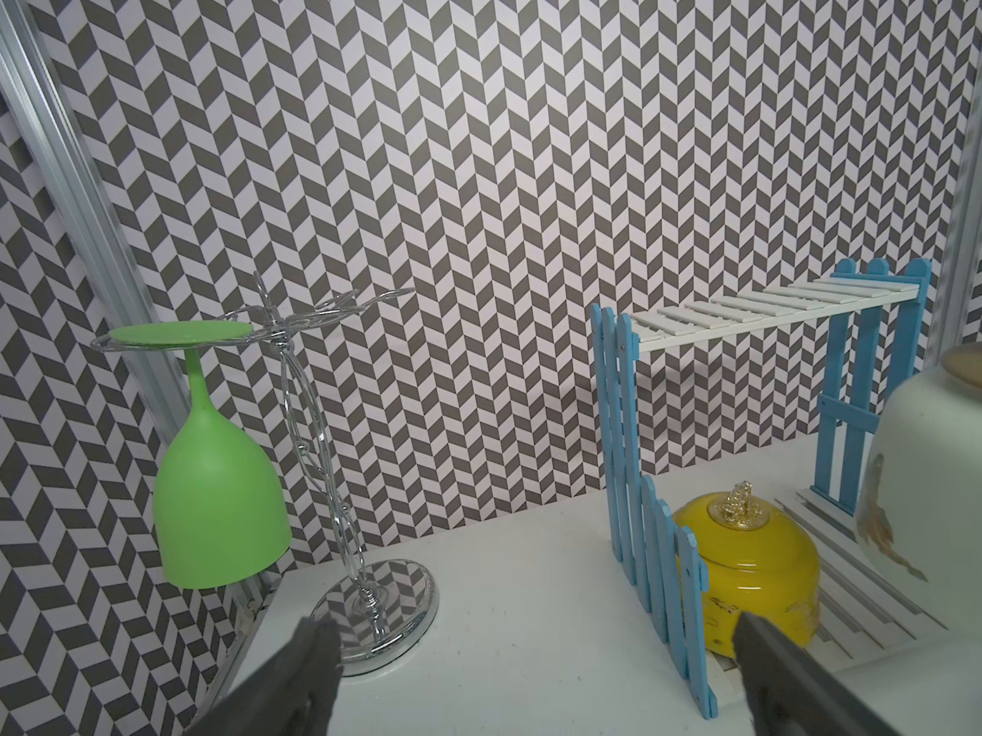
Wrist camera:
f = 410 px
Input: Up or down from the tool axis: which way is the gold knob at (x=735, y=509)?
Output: down
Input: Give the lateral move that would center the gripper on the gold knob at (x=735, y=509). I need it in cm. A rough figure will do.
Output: 19 right
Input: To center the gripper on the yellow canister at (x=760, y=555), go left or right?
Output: right
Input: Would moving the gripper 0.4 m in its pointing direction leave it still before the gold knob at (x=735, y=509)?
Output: nope
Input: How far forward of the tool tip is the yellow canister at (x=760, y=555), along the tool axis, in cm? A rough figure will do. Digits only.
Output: 19
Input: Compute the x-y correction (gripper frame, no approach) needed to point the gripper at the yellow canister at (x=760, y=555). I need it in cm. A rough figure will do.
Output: 20 right / 18 down
